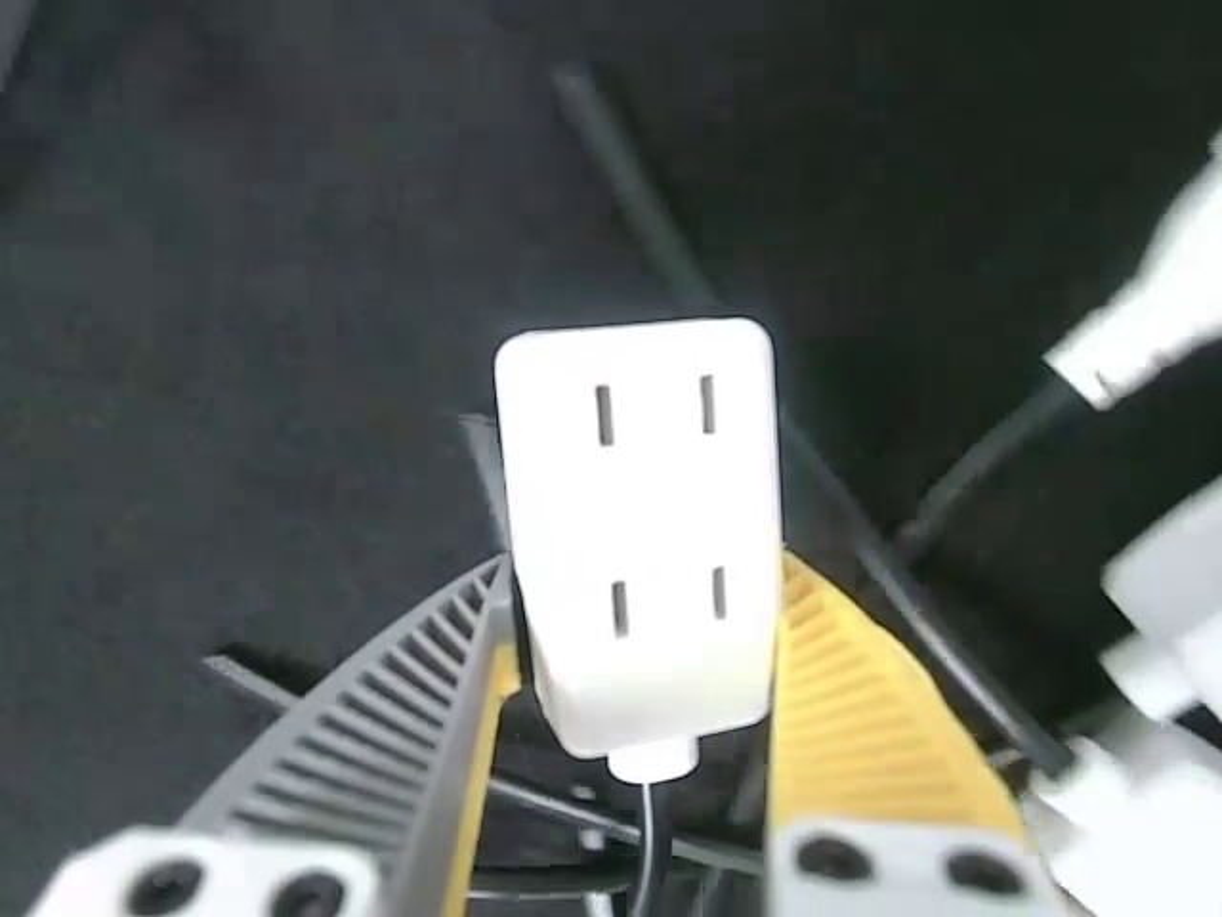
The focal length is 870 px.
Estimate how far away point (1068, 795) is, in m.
0.131
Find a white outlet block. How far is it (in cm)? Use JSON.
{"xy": [638, 428], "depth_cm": 10.4}
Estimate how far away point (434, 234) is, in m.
0.135
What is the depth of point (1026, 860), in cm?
7.4
